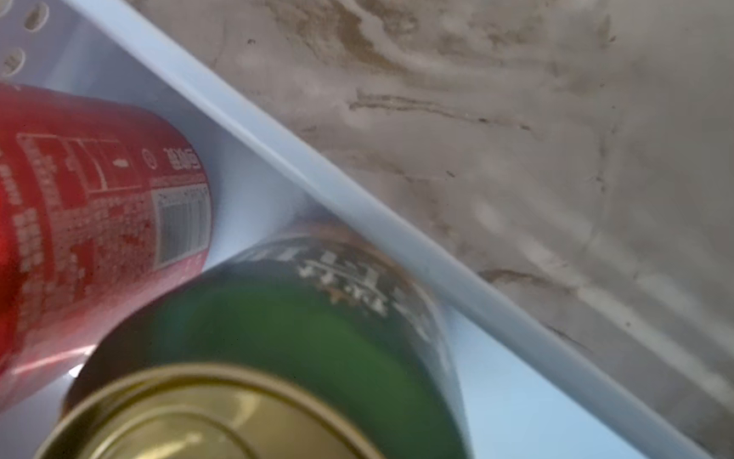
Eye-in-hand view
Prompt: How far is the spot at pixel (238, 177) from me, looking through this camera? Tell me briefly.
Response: That's 17.9cm.

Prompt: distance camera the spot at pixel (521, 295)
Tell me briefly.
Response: Approximately 17.8cm.

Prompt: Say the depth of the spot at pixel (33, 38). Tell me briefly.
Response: 15.9cm or so.

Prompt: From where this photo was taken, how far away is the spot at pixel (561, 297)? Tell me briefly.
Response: Around 17.7cm.

